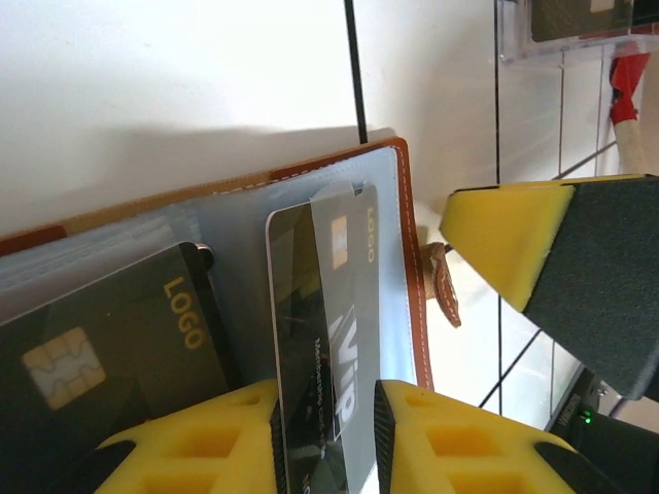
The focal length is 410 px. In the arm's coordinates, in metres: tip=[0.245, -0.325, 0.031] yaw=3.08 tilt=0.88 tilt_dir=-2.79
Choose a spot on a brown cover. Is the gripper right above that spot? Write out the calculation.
Brown cover: at (22, 241)
Going straight down, the gripper lands at: (268, 367)
Error right in the image ≈ -0.050 m
Error up in the image ≈ 0.039 m
Image right, in the arm's axes = (cos(yaw), sin(yaw)) = (cos(3.08), sin(3.08)) = (-0.998, 0.062)
Image up, in the arm's axes = (-sin(yaw), cos(yaw)) = (-0.062, -0.998)
Move = error right × image right + error up × image up = -0.050 × (-0.998, 0.062) + 0.039 × (-0.062, -0.998) = (0.047, -0.042) m
New position = tip + move = (0.245, -0.325) + (0.047, -0.042) = (0.292, -0.367) m
Length of the move = √(0.047² + (-0.042)²) = 0.063 m
Lined up (within 0.02 m)? 0.063 ≥ 0.02, so no
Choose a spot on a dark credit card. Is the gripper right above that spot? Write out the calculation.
Dark credit card: at (119, 354)
Going straight down, the gripper lands at: (268, 367)
Error right in the image ≈ -0.040 m
Error up in the image ≈ 0.020 m
Image right, in the arm's axes = (cos(yaw), sin(yaw)) = (cos(3.08), sin(3.08)) = (-0.998, 0.062)
Image up, in the arm's axes = (-sin(yaw), cos(yaw)) = (-0.062, -0.998)
Move = error right × image right + error up × image up = -0.040 × (-0.998, 0.062) + 0.020 × (-0.062, -0.998) = (0.039, -0.022) m
New position = tip + move = (0.245, -0.325) + (0.039, -0.022) = (0.284, -0.347) m
Length of the move = √(0.039² + (-0.022)²) = 0.045 m
Lined up (within 0.02 m)? 0.045 ≥ 0.02, so no
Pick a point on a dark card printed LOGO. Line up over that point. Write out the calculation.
Dark card printed LOGO: at (65, 367)
Going straight down, the gripper lands at: (268, 367)
Error right in the image ≈ -0.049 m
Error up in the image ≈ 0.020 m
Image right, in the arm's axes = (cos(yaw), sin(yaw)) = (cos(3.08), sin(3.08)) = (-0.998, 0.062)
Image up, in the arm's axes = (-sin(yaw), cos(yaw)) = (-0.062, -0.998)
Move = error right × image right + error up × image up = -0.049 × (-0.998, 0.062) + 0.020 × (-0.062, -0.998) = (0.048, -0.023) m
New position = tip + move = (0.245, -0.325) + (0.048, -0.023) = (0.293, -0.348) m
Length of the move = √(0.048² + (-0.023)²) = 0.053 m
Lined up before moving (within 0.02 m)? 0.053 ≥ 0.02, so no
